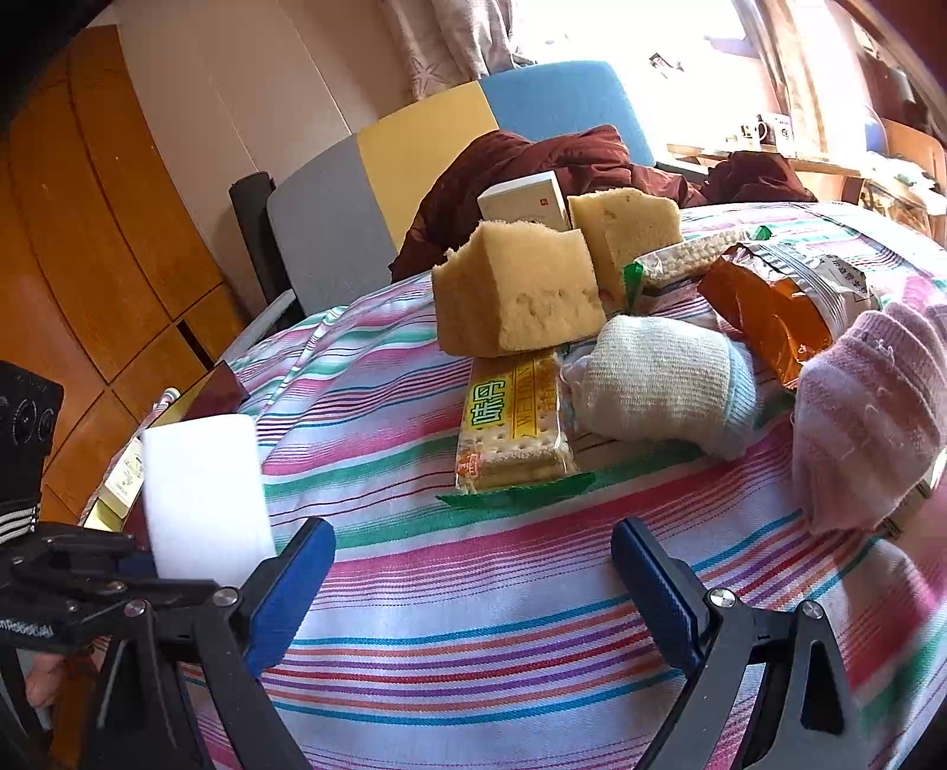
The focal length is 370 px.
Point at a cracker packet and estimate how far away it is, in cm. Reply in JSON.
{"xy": [511, 424], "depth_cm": 15.3}
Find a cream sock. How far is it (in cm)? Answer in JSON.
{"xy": [659, 385], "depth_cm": 11.9}
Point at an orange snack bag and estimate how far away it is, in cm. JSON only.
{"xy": [770, 311], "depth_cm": 11.3}
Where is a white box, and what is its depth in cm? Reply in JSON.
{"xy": [523, 201], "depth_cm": 20.2}
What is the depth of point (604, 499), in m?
0.129
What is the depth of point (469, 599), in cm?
11.7
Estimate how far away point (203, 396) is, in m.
0.275
